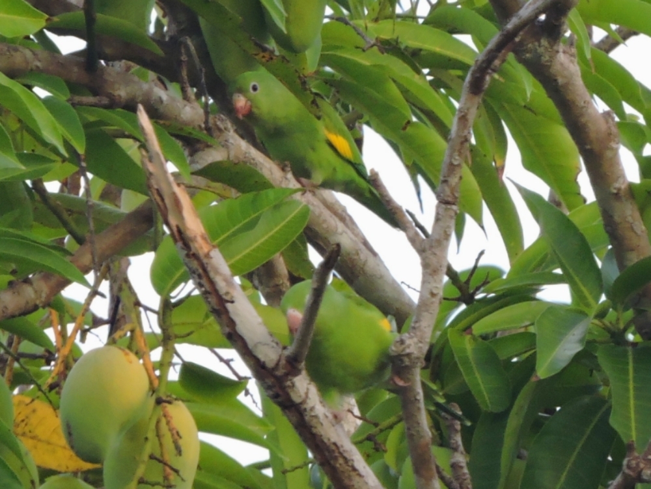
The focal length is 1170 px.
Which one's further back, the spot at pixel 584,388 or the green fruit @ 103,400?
the spot at pixel 584,388
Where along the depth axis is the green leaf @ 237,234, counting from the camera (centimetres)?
99.8 cm
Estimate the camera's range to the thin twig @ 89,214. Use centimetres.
102.1 cm
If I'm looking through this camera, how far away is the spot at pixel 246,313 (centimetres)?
86.9 cm
